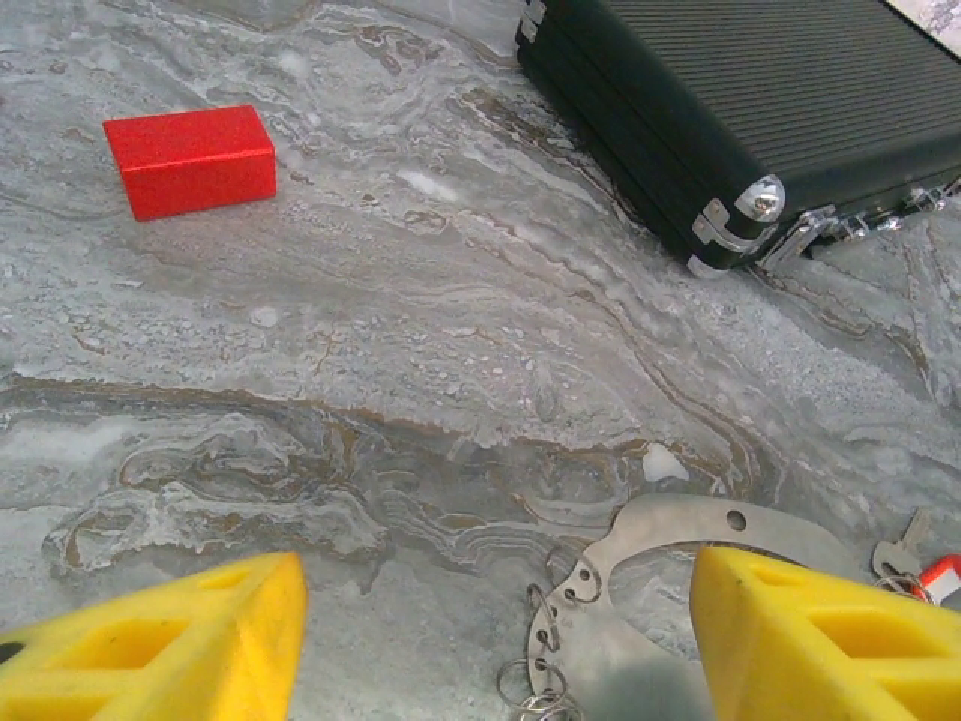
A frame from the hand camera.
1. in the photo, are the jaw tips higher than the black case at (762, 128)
no
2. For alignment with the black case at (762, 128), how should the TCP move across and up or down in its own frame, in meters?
right by 0.131 and up by 0.051
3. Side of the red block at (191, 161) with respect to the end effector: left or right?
left
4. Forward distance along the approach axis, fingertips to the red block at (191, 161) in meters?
0.178
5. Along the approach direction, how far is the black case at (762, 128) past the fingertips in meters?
0.242
